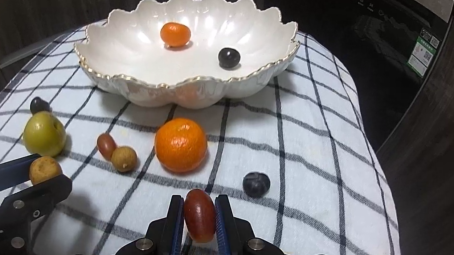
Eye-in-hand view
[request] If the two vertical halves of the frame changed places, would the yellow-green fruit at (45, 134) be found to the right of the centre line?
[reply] Yes
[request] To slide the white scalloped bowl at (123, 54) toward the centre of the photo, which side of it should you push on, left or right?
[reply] Left
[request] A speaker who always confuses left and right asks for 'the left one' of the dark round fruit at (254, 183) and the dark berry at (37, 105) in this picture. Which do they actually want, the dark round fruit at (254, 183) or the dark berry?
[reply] The dark round fruit
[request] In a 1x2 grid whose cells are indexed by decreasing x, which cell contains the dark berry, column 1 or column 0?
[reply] Column 1
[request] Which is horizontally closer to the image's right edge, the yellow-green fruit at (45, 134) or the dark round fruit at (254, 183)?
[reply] The dark round fruit
